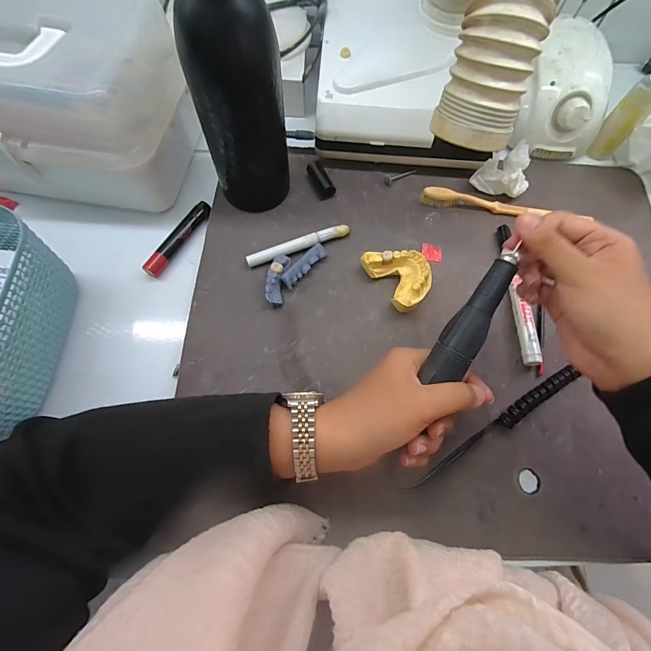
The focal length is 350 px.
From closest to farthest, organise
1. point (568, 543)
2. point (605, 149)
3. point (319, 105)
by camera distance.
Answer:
point (568, 543) → point (319, 105) → point (605, 149)

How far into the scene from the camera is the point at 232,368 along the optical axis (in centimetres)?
31.3

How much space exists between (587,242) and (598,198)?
0.750ft

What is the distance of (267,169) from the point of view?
1.086 feet

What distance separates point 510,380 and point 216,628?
279mm

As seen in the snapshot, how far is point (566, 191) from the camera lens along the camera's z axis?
39.3cm

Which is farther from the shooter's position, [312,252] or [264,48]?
[312,252]

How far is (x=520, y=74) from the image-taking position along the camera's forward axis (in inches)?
9.12

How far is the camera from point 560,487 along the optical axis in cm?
28.5

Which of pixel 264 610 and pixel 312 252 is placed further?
pixel 312 252

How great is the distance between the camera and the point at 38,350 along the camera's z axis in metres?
0.281

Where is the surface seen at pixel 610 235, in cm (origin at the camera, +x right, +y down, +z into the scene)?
(18.5, -5.9, 22.2)

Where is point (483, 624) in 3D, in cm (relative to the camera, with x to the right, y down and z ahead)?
(5.0, 9.5, 11.3)

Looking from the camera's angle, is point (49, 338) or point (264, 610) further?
point (49, 338)

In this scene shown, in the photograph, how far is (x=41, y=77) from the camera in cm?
27.0

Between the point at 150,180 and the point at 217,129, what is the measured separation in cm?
8.5

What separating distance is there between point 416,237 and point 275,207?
15.2cm

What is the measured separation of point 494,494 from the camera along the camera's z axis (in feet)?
0.918

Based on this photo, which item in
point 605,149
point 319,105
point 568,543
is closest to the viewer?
point 568,543

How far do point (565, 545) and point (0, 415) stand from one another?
42.6 cm

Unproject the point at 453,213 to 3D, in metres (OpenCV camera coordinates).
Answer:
(0.139, -0.122, 0.376)

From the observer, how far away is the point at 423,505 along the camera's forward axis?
0.265 m

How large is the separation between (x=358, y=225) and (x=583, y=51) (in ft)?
0.971
